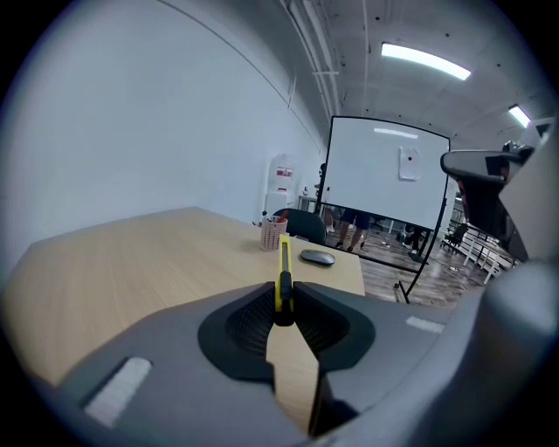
Range to the surface at (247, 251), in meters? A rough figure will do. Tell me briefly.
0.39 m from the camera.
Could you estimate how far the surface at (369, 265) is from the camera, in meters? A rough figure will do. Tell me briefly.
I'd estimate 1.69 m.
I want to know how far the surface at (350, 106) is from the surface at (354, 111). Give it in meters. A rough figure will do. Tell me briefly.
My estimate is 0.22 m.
how far away is the surface at (354, 128) from the camera in this shot
Give it in meters. A rough figure will do. Tell me briefly.
Around 0.93 m.
Quick one: the surface at (350, 106) nearer the lens than the surface at (191, 159)? Write 1 for yes and 0 for no.
0
